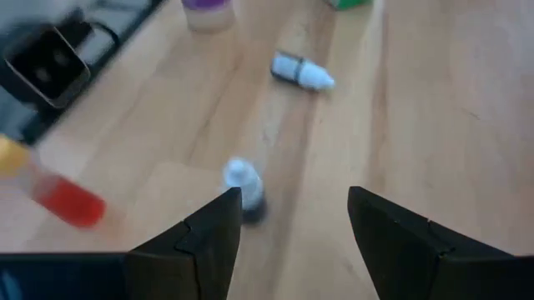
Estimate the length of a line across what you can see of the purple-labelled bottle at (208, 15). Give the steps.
Physical span: about 4.4 cm
Edges: (186, 15), (234, 15)
Apparent span = 234 - 186 = 48 px
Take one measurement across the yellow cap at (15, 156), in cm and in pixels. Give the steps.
Physical span: about 1.4 cm
Edges: (15, 142), (15, 175)
Apparent span = 175 - 142 = 33 px
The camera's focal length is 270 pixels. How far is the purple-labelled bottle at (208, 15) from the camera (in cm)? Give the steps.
Distance from the camera = focal length * physical span / apparent span = 270 * 4.4 / 48 = 24.8 cm
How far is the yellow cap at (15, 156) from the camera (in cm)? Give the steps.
Distance from the camera = focal length * physical span / apparent span = 270 * 1.4 / 33 = 11.5 cm
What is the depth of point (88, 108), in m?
0.21
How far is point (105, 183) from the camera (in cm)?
16.9
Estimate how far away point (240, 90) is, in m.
0.21
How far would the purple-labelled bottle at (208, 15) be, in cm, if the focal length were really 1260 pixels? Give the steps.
Distance from the camera = focal length * physical span / apparent span = 1260 * 4.4 / 48 = 115.5 cm
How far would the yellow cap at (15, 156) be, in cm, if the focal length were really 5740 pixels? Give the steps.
Distance from the camera = focal length * physical span / apparent span = 5740 * 1.4 / 33 = 243.5 cm
